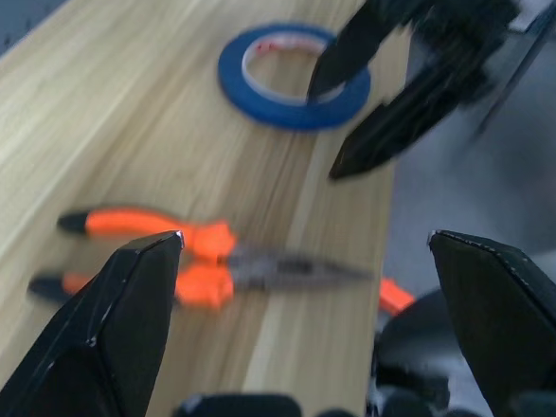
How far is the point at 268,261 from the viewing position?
190mm

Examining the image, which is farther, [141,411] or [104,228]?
[104,228]

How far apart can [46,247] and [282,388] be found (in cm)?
13.7

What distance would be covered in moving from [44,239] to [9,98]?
0.117 meters

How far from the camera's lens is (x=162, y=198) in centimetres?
21.4

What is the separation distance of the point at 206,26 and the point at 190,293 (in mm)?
237

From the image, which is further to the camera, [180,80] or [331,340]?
[180,80]

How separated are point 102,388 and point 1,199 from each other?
0.609 feet

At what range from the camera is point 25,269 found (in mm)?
181

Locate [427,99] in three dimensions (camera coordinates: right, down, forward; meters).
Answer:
(0.066, -0.048, 0.164)

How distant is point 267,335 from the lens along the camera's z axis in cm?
18.1

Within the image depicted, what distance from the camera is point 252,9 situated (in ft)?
1.085

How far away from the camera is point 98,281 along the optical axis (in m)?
0.070

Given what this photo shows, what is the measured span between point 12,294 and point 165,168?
10.1 cm

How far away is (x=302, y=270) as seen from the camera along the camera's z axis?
18.9 cm

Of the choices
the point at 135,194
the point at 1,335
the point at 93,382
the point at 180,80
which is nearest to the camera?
the point at 93,382

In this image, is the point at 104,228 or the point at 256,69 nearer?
the point at 104,228

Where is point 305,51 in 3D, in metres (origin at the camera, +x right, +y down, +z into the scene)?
(0.022, -0.128, 0.304)

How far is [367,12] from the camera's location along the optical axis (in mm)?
212

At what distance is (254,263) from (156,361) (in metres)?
0.107

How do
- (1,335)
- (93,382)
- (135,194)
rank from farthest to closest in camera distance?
(135,194)
(1,335)
(93,382)

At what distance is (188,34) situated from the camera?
302mm

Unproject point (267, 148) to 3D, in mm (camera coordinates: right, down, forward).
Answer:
(-7, -40, 246)
